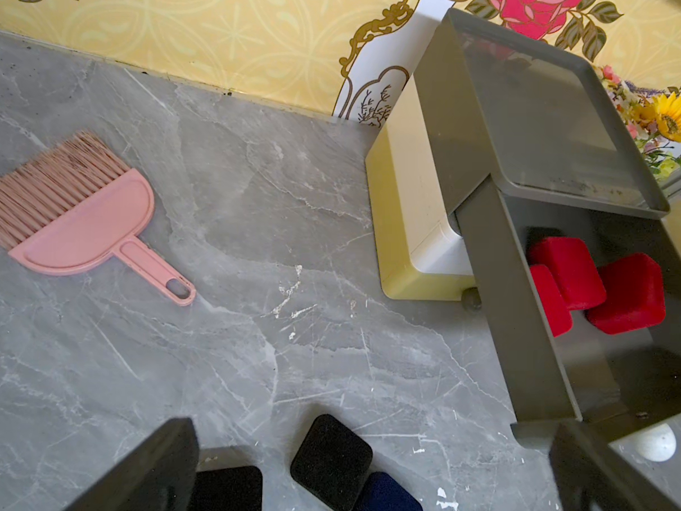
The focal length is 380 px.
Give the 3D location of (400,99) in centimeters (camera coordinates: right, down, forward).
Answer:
(7.3, -17.3, 43.3)

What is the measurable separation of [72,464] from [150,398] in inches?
2.31

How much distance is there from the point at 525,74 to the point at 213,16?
0.348 meters

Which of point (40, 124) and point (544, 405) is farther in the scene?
point (40, 124)

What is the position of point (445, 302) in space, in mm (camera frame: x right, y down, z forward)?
(131, 53, 464)

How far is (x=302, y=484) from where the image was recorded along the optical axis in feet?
1.056

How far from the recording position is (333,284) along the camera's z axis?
425 mm

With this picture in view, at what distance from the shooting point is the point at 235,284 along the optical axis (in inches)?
15.33

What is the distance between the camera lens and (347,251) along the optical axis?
448 millimetres

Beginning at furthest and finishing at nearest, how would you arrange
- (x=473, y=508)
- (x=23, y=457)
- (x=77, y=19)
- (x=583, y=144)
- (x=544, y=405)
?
1. (x=77, y=19)
2. (x=473, y=508)
3. (x=583, y=144)
4. (x=23, y=457)
5. (x=544, y=405)

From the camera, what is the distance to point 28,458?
11.51 inches

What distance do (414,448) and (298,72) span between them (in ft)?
1.448

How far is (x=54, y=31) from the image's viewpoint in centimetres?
43.9

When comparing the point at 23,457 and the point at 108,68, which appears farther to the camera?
the point at 108,68

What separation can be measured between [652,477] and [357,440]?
0.400 meters

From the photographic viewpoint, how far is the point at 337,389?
37.9cm

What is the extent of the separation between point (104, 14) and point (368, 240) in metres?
0.379

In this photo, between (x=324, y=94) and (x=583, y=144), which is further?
(x=324, y=94)

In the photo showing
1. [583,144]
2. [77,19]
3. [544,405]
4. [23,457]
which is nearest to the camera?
[544,405]

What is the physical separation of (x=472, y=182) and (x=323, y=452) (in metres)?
0.243

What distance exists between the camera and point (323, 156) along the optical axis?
0.496 meters

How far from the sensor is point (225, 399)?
13.63 inches

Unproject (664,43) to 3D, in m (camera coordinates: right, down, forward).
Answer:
(0.454, -0.277, 0.476)
